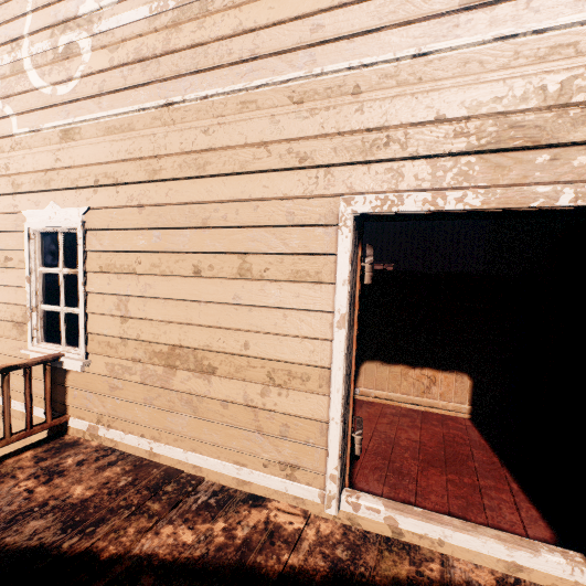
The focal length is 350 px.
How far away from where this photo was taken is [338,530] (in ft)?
8.61

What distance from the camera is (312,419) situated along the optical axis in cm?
276

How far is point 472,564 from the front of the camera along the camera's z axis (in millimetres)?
2378

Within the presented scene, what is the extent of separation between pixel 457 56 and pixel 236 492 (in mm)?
3600

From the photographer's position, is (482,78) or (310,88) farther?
(310,88)

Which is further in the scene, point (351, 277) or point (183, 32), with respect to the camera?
point (183, 32)

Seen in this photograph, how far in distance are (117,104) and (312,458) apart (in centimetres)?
363

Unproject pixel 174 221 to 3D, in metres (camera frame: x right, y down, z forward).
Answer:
(-1.06, -0.64, 3.13)

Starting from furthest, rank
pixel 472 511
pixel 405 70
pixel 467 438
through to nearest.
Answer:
1. pixel 467 438
2. pixel 472 511
3. pixel 405 70

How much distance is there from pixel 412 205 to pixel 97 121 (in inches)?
122

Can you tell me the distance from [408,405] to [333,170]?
3.51 m

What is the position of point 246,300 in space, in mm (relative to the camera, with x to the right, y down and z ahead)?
(-390, 66, 2908)

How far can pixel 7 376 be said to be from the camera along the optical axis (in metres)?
3.17

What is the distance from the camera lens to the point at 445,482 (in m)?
3.12

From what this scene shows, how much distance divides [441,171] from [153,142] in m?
2.43

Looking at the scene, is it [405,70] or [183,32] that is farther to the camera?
[183,32]

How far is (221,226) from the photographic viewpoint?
2.96 metres

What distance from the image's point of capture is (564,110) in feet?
7.01

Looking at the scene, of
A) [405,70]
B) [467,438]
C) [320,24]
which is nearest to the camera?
[405,70]

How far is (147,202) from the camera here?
3.23 m

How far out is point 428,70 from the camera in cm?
237

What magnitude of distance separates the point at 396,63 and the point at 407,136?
0.49 metres

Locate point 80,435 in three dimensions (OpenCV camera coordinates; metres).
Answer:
(-2.36, 1.57, 3.73)
